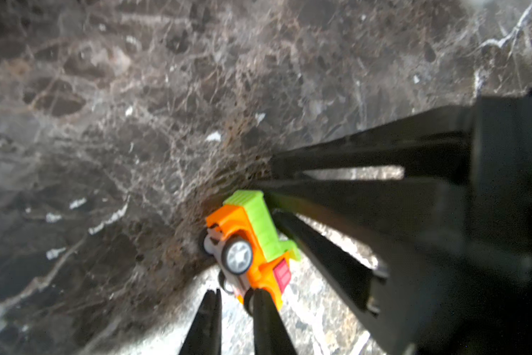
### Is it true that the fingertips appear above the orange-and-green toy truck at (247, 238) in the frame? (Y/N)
N.

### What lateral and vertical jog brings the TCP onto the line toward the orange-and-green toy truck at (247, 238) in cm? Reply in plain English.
0.4 cm right and 1.7 cm up should do it.

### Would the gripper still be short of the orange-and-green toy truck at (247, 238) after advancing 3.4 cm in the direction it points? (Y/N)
N.

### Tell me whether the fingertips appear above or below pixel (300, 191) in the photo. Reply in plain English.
The fingertips appear below pixel (300, 191) in the photo.

